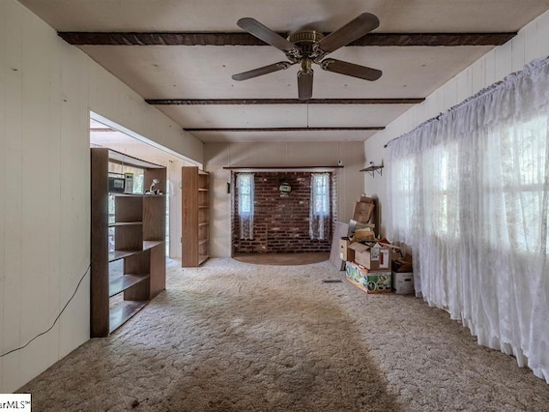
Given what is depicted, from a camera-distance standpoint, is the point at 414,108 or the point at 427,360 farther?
the point at 414,108

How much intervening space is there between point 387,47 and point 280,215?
4.47 metres

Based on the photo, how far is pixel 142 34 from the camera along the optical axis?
1.98 meters

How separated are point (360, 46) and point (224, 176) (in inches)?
157

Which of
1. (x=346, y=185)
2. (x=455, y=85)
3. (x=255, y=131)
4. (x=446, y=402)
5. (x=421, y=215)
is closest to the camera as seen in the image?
(x=446, y=402)

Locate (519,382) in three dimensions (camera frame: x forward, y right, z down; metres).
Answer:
(1.66, 1.62, 1.16)

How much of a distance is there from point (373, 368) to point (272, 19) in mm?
2567

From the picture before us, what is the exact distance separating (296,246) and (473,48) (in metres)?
4.86

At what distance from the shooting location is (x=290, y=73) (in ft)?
8.45

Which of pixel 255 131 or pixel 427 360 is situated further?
pixel 255 131

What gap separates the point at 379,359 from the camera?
1.95 m

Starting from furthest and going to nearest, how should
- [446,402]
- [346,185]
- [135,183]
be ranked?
[346,185] > [135,183] > [446,402]

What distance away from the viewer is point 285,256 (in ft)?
18.9

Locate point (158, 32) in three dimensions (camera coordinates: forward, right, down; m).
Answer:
(1.97, -0.85, -1.28)

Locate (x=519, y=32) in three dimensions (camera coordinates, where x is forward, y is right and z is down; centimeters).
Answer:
(185, 180, -127)

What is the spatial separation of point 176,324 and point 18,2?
269cm

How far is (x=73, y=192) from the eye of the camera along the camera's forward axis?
222cm

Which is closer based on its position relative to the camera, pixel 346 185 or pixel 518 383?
pixel 518 383

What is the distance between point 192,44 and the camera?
2091 millimetres

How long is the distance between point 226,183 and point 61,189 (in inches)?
142

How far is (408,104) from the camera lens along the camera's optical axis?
3.43 metres

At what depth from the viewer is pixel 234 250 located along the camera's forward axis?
240 inches

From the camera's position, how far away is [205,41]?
2.02m
